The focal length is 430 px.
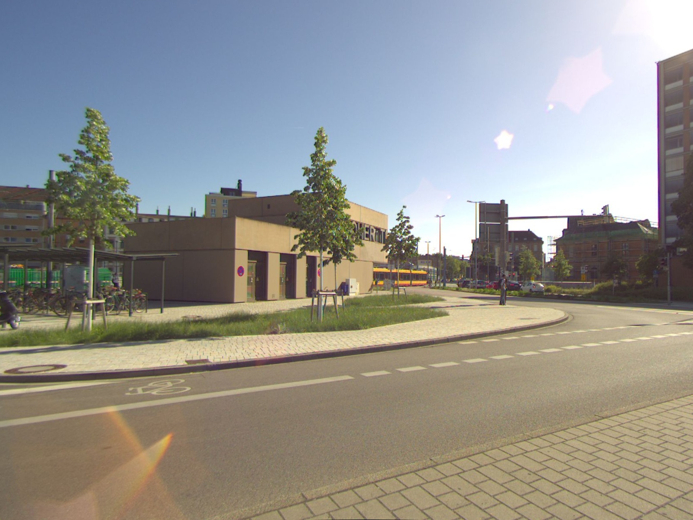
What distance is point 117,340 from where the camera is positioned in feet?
33.4

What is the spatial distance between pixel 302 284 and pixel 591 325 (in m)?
20.0

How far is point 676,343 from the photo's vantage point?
28.5 ft

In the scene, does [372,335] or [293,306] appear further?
[293,306]

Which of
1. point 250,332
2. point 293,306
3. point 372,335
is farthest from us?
point 293,306

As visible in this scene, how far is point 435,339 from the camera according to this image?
9.88 meters

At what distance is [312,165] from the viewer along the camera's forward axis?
13828mm

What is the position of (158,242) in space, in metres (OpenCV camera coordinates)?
(-11.25, -0.98, 26.21)

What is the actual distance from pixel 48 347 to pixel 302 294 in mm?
20795

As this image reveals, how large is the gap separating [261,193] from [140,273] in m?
11.0

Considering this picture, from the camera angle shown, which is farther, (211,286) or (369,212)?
(369,212)

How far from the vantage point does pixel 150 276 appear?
26.4 meters

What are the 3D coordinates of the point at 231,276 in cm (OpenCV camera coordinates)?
(-622, 88, 2359)

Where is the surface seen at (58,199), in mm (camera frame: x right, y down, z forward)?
(-6900, -1396, 10657)

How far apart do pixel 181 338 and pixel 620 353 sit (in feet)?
30.5

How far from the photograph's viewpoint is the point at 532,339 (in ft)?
31.4

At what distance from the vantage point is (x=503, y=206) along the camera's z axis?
26202 mm

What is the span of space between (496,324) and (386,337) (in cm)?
402

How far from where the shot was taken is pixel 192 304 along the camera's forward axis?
69.4 ft

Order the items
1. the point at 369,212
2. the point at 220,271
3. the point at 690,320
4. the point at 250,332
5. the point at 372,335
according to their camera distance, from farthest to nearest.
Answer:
1. the point at 369,212
2. the point at 220,271
3. the point at 690,320
4. the point at 250,332
5. the point at 372,335

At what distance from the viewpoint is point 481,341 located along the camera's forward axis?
31.3 feet

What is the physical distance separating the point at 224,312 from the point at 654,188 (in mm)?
80308

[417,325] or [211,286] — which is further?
[211,286]
